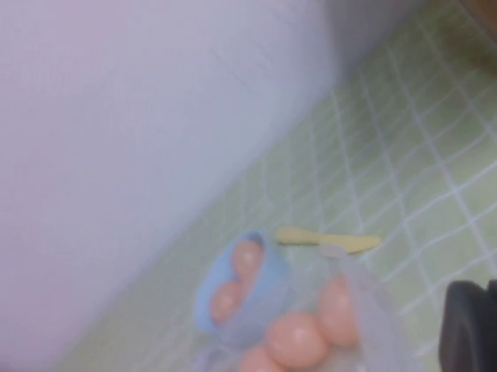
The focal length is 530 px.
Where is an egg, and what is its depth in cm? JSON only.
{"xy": [295, 344], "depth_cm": 40.8}
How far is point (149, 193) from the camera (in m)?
0.859
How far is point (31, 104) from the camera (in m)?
0.755
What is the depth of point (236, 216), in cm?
76.7
